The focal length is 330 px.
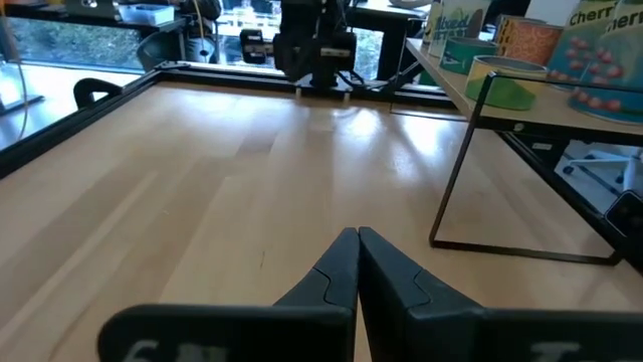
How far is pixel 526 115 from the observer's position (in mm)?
285

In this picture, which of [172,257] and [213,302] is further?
[172,257]

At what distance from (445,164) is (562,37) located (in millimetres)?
216

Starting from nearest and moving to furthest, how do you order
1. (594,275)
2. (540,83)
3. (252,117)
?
(540,83), (594,275), (252,117)

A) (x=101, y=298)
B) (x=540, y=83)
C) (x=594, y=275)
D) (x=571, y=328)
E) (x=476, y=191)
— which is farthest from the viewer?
(x=476, y=191)

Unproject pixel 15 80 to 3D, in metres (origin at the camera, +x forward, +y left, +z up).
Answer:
(2.866, 2.746, 0.917)

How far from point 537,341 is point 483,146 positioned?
2.066ft

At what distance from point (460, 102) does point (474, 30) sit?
215mm

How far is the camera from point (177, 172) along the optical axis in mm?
424

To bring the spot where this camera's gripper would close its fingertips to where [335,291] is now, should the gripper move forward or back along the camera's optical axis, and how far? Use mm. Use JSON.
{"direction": "back", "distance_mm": 46}

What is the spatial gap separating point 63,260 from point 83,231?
0.038 metres

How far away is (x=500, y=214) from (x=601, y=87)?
0.198 meters

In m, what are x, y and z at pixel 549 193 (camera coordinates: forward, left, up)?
(0.471, -0.328, -0.014)

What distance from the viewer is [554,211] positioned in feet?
1.421

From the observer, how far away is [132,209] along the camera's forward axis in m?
0.352

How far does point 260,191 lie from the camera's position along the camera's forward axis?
404 mm

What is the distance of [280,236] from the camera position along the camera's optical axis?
34.0cm

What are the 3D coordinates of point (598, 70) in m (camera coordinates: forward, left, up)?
(0.289, -0.246, 0.102)

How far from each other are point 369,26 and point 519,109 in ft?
3.110

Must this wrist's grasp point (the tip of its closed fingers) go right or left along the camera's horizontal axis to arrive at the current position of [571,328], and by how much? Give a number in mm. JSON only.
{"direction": "right", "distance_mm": 17}

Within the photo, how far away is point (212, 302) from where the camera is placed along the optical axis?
265mm

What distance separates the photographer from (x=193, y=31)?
2.467 meters

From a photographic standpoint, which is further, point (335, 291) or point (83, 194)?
point (83, 194)

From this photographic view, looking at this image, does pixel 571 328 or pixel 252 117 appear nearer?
pixel 571 328

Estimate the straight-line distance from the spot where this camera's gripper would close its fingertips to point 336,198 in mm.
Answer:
298

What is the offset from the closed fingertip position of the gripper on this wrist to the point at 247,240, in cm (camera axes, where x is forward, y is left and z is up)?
(22.0, 8.8, -3.8)

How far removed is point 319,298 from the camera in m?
0.060
